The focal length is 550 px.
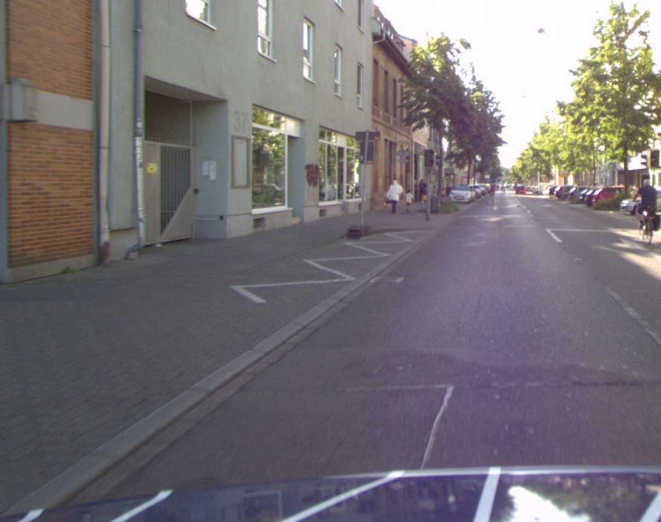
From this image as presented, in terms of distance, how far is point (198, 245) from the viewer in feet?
44.9

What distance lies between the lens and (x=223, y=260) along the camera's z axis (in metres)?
11.7

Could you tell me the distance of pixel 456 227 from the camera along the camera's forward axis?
20.4 metres

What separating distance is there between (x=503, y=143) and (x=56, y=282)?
49104 millimetres

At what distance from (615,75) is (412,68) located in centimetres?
1284

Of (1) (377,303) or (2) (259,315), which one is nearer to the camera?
(2) (259,315)

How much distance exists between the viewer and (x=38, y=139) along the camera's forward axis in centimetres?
901

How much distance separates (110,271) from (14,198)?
2.07 metres

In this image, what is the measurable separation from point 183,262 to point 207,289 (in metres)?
2.49

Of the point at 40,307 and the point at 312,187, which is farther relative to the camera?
the point at 312,187

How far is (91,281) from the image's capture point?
32.1 feet

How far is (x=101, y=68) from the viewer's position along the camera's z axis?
31.7 ft

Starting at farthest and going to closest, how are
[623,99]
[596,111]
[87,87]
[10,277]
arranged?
1. [596,111]
2. [623,99]
3. [87,87]
4. [10,277]

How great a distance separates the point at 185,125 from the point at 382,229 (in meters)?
6.99

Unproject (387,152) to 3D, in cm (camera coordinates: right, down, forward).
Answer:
(342, -605, 3101)

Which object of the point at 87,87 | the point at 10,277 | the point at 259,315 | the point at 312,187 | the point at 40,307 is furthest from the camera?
the point at 312,187

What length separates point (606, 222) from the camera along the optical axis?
20375 mm

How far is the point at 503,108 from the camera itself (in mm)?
52200

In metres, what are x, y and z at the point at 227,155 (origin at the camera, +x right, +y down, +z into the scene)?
(-2.10, -2.44, 13.52)

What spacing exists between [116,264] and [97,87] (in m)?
2.88

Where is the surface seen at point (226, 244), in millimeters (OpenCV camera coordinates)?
(-2103, -438, 13813)

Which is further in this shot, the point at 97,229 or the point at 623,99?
the point at 623,99

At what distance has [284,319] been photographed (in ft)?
24.7
